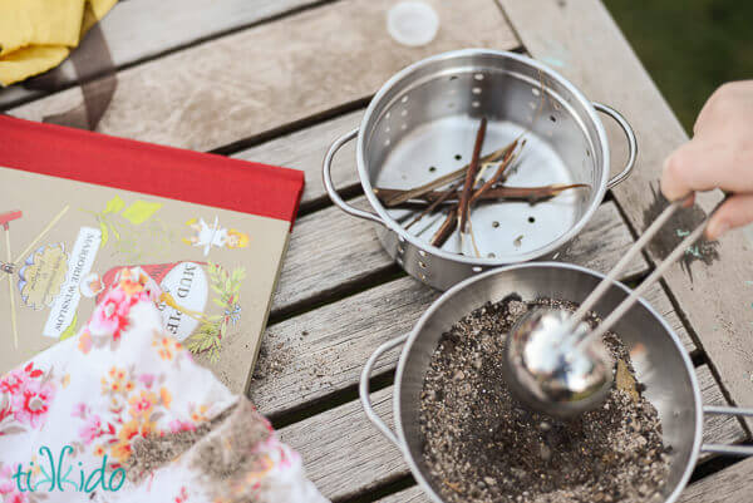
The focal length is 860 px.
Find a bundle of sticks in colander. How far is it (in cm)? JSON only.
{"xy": [467, 191], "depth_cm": 51.6}
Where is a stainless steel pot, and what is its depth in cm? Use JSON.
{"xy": [443, 144], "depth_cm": 54.4}
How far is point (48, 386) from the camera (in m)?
0.460
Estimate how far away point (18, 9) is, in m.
0.548
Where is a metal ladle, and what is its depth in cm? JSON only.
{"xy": [570, 345], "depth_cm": 42.4}
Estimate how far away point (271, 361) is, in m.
0.496
